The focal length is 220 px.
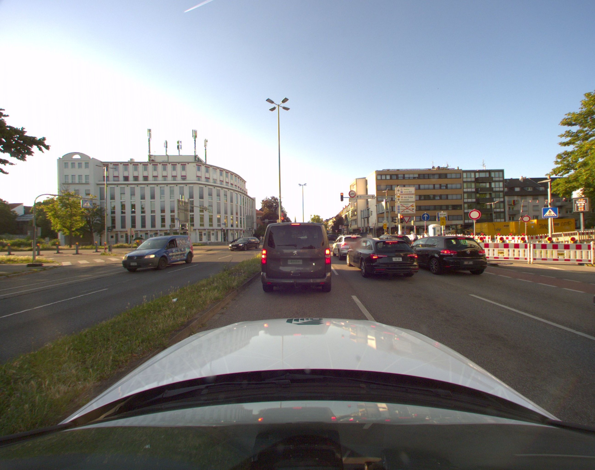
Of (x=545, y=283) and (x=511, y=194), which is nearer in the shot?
(x=545, y=283)

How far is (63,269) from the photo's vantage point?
14.7 meters

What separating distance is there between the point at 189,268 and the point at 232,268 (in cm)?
357

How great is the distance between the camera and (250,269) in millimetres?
8138

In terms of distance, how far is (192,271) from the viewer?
1039 cm

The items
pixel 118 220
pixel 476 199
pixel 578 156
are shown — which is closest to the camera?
pixel 578 156

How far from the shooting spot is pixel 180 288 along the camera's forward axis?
6723 millimetres

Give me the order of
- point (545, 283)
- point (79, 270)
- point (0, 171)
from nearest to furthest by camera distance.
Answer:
point (545, 283) < point (0, 171) < point (79, 270)

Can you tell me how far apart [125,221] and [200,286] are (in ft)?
213

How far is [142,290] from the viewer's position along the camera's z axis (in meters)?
6.70

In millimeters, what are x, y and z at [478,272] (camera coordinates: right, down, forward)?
(6619, 1417, 8341)

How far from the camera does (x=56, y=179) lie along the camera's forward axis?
54680 millimetres

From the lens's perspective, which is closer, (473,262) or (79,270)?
(473,262)

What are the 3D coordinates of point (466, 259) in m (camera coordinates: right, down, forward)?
(5.79, 0.88, 7.81)

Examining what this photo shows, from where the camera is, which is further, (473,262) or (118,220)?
(118,220)

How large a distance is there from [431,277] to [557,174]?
60.6 feet

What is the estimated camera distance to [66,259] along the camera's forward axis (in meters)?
23.6

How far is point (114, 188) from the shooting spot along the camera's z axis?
55859 mm

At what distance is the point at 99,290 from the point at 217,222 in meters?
57.6

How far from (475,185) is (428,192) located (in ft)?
43.8

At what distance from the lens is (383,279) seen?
23.8 ft

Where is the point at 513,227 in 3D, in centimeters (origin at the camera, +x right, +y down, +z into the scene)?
(3311, -95, 3480)

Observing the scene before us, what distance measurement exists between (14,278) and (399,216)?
63.2 metres
